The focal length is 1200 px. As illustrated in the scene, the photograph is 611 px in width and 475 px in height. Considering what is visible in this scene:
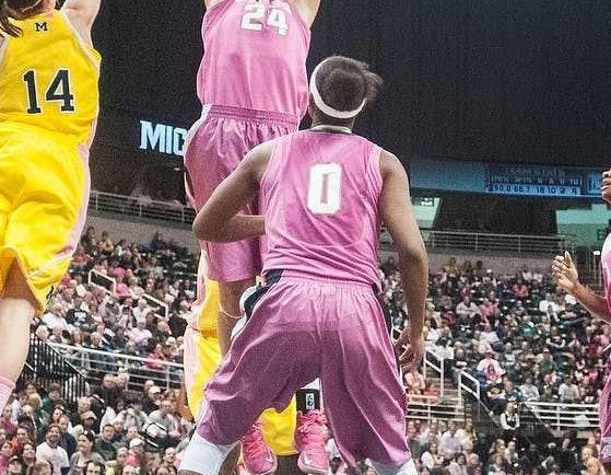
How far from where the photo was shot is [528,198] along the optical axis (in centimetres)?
2941

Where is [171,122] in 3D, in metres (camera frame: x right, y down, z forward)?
(-2.67, -2.29, 23.87)

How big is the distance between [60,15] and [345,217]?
164 centimetres

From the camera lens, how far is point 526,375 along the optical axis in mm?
21868

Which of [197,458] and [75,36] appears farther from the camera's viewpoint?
[75,36]

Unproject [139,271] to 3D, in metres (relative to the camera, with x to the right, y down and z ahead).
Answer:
(-2.72, 0.56, 19.75)

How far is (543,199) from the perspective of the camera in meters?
29.4

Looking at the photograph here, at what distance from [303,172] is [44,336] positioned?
10504 millimetres

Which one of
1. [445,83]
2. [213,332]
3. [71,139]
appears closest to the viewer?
[71,139]

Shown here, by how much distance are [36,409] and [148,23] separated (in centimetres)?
1316

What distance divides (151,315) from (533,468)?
609cm

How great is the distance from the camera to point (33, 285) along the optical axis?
14.0ft

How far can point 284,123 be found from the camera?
16.7 feet

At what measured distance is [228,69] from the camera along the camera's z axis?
198 inches

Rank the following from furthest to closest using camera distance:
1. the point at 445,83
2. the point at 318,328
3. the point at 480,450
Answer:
the point at 445,83
the point at 480,450
the point at 318,328

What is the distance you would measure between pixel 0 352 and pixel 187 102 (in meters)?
20.2

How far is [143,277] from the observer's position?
773 inches

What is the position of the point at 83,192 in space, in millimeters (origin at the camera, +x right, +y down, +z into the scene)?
(-840, -172, 4558)

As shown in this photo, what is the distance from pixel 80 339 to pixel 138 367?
3.25 feet

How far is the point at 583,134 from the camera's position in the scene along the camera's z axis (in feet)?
93.4

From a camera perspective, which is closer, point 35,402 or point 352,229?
point 352,229

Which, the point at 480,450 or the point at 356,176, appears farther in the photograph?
the point at 480,450

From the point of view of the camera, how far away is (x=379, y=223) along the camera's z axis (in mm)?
4002
